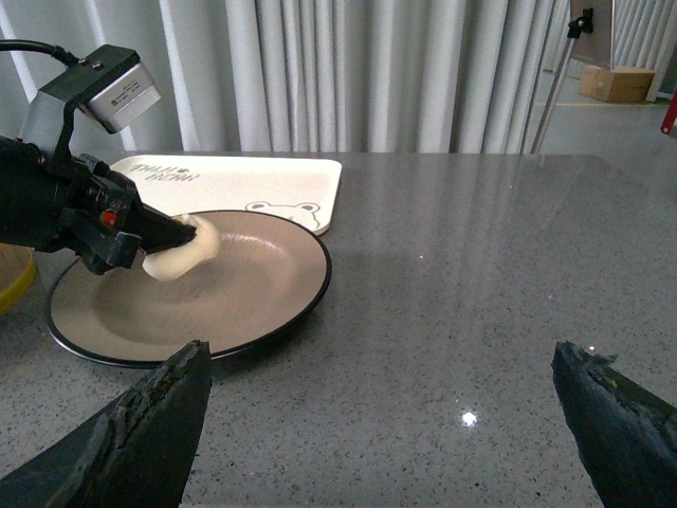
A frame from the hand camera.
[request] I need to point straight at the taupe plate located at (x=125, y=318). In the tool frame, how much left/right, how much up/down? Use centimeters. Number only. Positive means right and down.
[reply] -18, 14
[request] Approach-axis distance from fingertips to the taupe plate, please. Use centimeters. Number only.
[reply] 19
